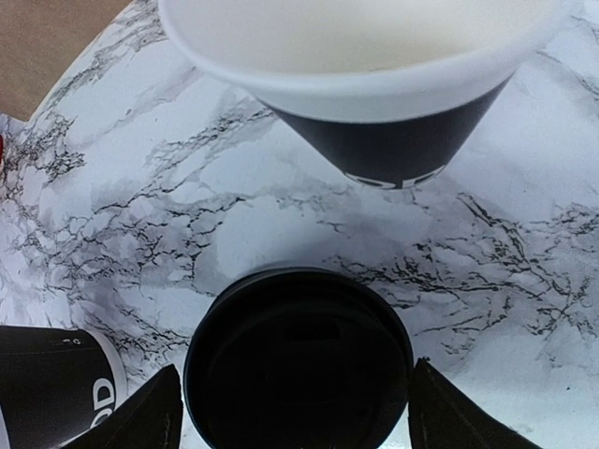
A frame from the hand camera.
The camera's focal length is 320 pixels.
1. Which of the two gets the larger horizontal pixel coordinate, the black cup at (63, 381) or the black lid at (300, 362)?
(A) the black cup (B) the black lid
(B) the black lid
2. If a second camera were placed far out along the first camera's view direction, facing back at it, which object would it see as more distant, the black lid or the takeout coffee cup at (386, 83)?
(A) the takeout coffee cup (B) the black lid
(A) the takeout coffee cup
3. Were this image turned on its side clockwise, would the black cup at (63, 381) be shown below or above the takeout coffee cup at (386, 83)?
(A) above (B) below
(A) above
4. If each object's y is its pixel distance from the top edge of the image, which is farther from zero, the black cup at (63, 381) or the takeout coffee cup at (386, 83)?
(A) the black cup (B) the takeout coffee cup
(A) the black cup
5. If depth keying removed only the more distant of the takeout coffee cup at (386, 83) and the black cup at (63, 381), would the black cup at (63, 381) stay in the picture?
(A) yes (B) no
(B) no
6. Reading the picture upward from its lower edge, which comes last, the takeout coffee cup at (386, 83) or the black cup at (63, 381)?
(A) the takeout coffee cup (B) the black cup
(A) the takeout coffee cup
